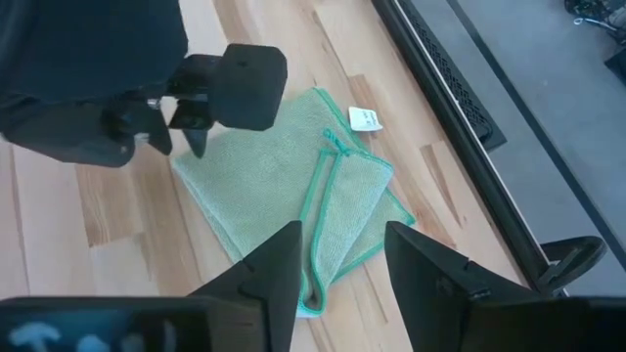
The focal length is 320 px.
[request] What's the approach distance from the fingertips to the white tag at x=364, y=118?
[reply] 28.6cm
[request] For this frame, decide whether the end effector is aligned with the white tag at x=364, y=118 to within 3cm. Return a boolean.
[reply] false
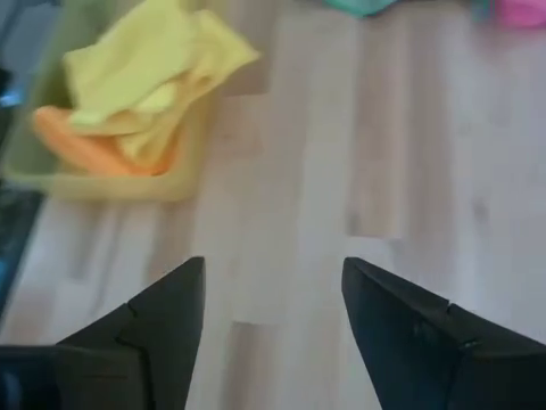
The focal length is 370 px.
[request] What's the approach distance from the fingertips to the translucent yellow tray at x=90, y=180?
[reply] 21.8cm
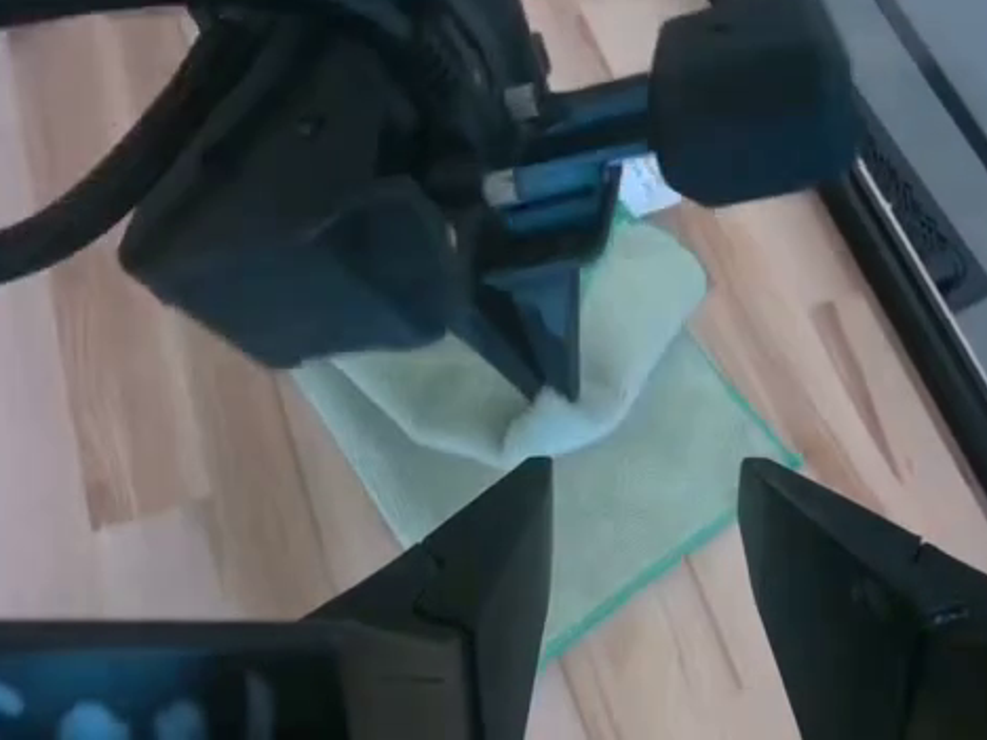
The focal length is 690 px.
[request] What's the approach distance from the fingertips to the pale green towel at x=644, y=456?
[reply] 19.7cm
